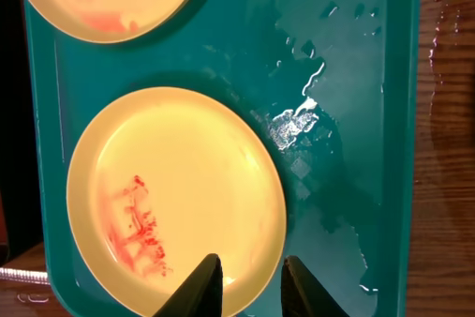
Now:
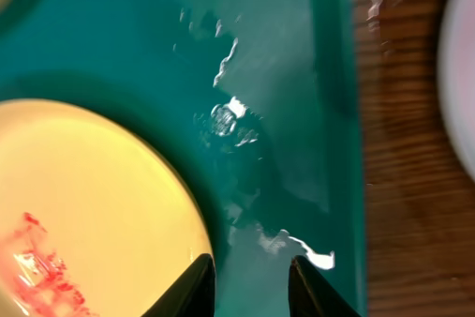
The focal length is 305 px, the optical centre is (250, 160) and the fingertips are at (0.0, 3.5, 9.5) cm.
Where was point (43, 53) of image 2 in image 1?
[182, 57]
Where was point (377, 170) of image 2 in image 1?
[423, 173]
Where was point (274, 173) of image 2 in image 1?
[341, 165]
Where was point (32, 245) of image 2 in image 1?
[133, 202]
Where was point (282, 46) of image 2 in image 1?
[359, 71]
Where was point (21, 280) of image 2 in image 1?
[117, 232]
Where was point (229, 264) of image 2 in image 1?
[292, 237]
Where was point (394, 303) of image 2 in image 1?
[428, 292]
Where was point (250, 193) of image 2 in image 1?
[319, 180]
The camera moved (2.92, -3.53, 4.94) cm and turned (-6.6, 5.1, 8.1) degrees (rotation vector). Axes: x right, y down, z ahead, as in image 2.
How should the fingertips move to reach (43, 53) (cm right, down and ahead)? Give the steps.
In image 1: (182, 57)
Lens distortion: small
With the camera's turn undone = (182, 57) rotated by (6.6, -5.1, -8.1) degrees = (131, 26)
Parallax in x = 131 - 43 = 88 px
Pixels from centre = 131 - 250 = -119 px
Depth = (focal length × move right - pixels from centre × move ahead) / parallax = (305 × 2.92 - (-119) × 4.94) / 88 = (890.6 - (-587.86)) / 88 = 1478.46 / 88 = 16.8 cm
Right of the camera = (x - centre x) × depth / focal length = (43 - 250) × 16.8 / 305 = -11.4 cm
Down from the camera = (y - centre y) × depth / focal length = (53 - 160) × 16.8 / 305 = -5.9 cm
From the fingertips = (right, down, depth) - fingertips = (-11.4, -5.9, 16.8) - (0.0, 3.5, 9.5) = (-11.4, -9.4, 7.3) cm
Between the fingers? no
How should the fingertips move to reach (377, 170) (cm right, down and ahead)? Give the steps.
In image 1: (423, 173)
Lens distortion: small
With the camera's turn undone = (423, 173) rotated by (6.6, -5.1, -8.1) degrees = (387, 116)
Parallax in y = 116 - 170 = -54 px
Pixels from centre = 116 - 160 = -44 px
Depth = (focal length × move down - pixels from centre × move ahead) / parallax = (305 × (-3.53) - (-44) × 4.94) / (-54) = (-1076.65 - (-217.36)) / (-54) = -859.29 / (-54) = 15.9 cm
Right of the camera = (x - centre x) × depth / focal length = (377 - 250) × 15.9 / 305 = 6.6 cm
Down from the camera = (y - centre y) × depth / focal length = (170 - 160) × 15.9 / 305 = 0.5 cm
From the fingertips = (right, down, depth) - fingertips = (6.6, 0.5, 15.9) - (0.0, 3.5, 9.5) = (6.6, -3.0, 6.4) cm
Between the fingers? no
